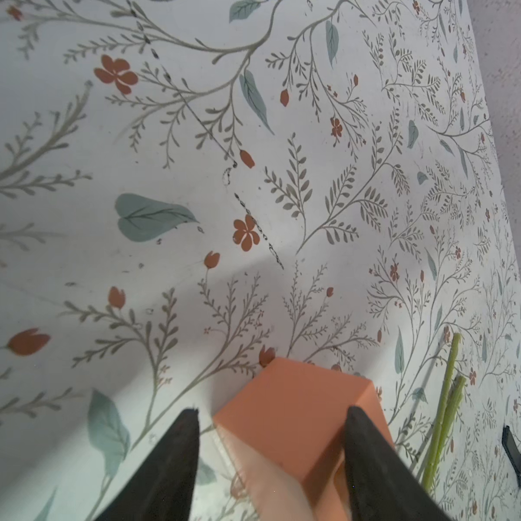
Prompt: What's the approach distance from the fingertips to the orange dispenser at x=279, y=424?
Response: 0.007 meters

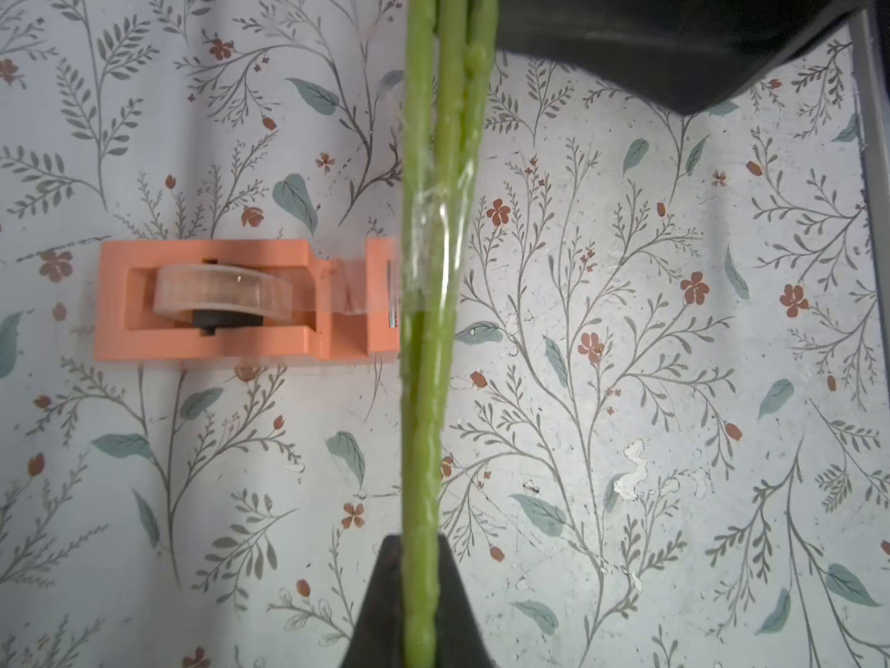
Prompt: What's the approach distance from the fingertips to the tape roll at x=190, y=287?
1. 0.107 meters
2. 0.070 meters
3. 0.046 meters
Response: 2

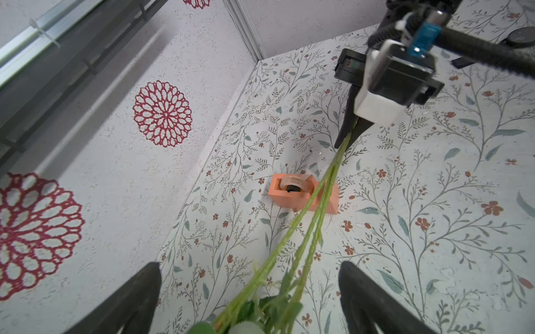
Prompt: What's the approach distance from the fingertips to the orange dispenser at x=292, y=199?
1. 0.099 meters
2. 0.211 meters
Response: 2

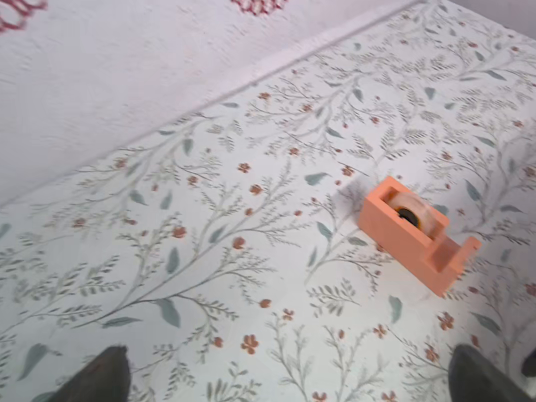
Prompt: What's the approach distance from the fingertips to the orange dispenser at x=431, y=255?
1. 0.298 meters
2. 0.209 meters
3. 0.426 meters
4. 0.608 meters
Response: 2

